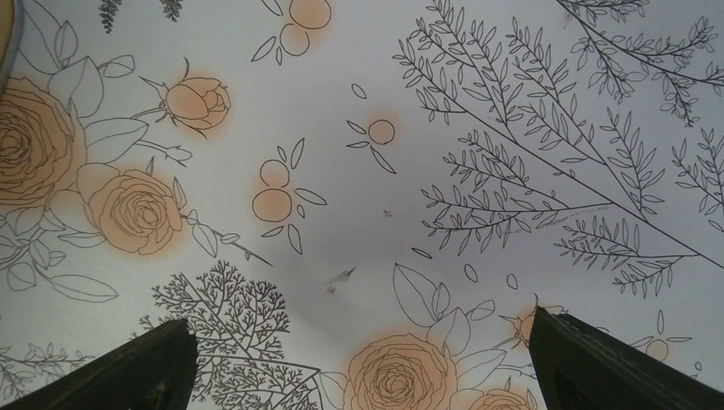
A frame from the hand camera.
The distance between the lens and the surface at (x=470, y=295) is 12.8 centimetres.
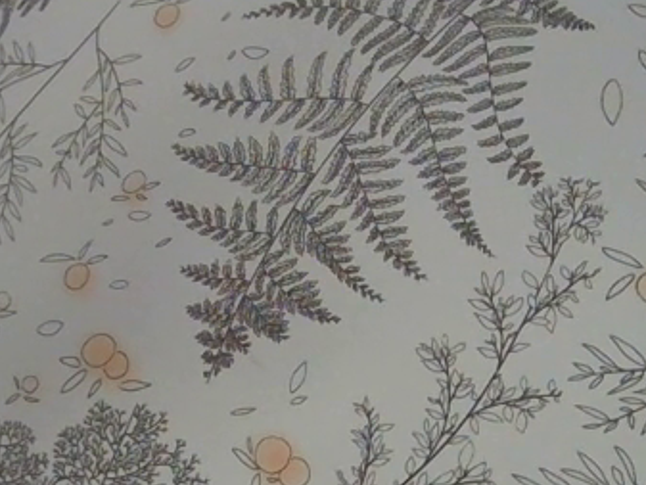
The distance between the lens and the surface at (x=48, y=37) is 26.8 centimetres.
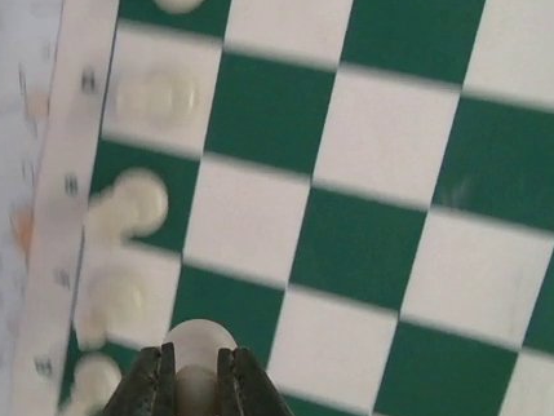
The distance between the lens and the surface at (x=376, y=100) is 17.9 centimetres.
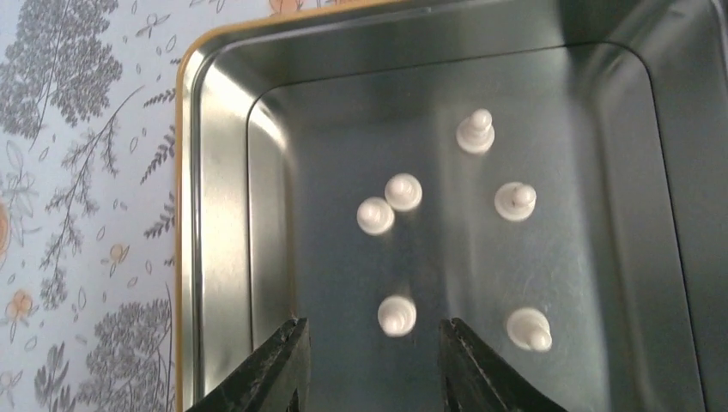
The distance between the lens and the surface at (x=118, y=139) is 20.4 centimetres.
